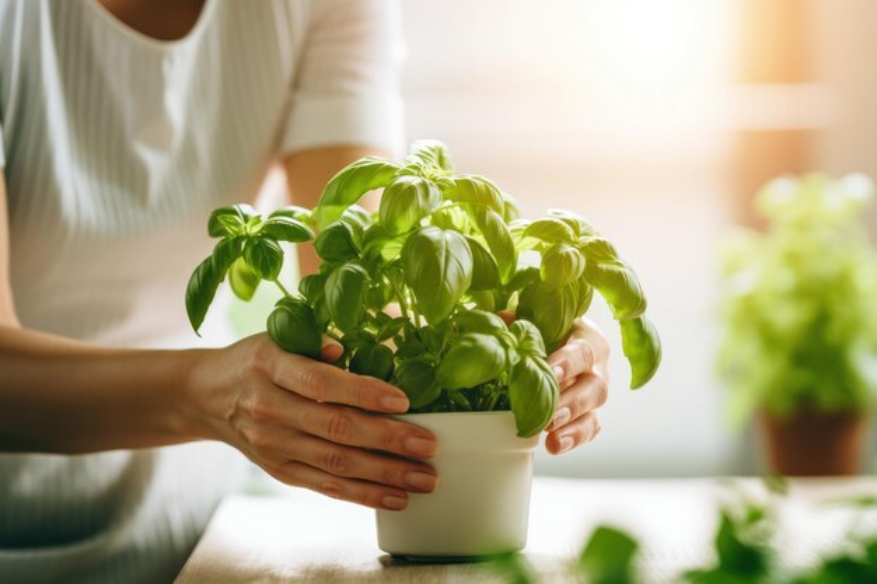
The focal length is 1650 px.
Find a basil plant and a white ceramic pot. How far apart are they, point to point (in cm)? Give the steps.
Basil plant: at (430, 283), depth: about 92.2 cm
White ceramic pot: at (467, 490), depth: about 100.1 cm
Offset in the image plane: about 12.8 cm
Depth offset = 100.1 - 92.2 = 7.9 cm
Straight-line distance = sqrt(offset in the image plane^2 + depth offset^2) = sqrt(12.8^2 + 7.9^2) = 15.0 cm
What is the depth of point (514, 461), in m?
1.011
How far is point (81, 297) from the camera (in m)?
1.340
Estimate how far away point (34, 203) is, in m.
1.323
